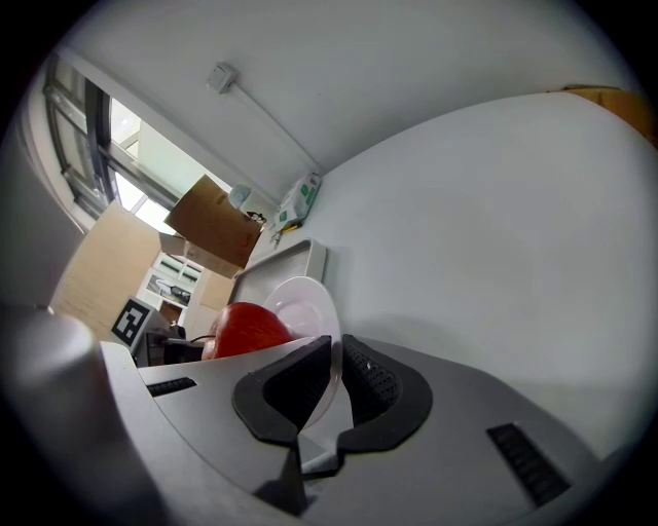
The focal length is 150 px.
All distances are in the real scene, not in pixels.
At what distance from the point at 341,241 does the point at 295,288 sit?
122 mm

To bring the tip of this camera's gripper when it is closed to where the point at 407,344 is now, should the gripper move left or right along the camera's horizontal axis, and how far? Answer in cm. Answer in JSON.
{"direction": "right", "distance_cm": 7.2}

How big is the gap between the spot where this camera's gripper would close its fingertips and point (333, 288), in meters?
0.11

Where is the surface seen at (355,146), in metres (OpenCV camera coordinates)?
(0.068, -0.407, 0.462)

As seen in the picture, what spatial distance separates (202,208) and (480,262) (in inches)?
36.32

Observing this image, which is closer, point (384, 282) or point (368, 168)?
point (384, 282)

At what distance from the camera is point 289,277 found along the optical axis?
0.28 metres

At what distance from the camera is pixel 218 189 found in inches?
25.62

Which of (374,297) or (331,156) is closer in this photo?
(374,297)

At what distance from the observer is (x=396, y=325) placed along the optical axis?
139mm

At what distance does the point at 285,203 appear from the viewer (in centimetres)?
40.2

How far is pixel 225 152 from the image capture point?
47.8 cm

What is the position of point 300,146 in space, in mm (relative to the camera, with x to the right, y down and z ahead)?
(-126, -424, 476)

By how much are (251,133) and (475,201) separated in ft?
2.23

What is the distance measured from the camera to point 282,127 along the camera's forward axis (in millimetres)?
416

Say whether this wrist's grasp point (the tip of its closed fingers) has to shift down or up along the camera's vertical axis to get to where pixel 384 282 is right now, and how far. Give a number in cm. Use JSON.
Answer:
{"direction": "up", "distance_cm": 3.2}

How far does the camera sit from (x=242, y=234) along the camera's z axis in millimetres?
719

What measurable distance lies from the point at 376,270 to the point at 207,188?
0.89m

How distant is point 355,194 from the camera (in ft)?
0.97

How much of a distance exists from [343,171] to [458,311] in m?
0.42

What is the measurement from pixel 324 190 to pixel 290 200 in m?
0.10

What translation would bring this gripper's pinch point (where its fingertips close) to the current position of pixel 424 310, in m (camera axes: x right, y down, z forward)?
(0.089, -0.009, 0.023)

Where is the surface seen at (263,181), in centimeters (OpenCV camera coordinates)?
(-31.8, -36.4, 60.5)

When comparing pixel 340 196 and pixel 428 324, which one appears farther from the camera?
pixel 340 196

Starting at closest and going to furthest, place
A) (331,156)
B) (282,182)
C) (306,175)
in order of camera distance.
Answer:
(306,175)
(331,156)
(282,182)

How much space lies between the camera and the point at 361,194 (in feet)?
0.92

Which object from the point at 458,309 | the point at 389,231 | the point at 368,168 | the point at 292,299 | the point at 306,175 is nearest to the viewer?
the point at 458,309
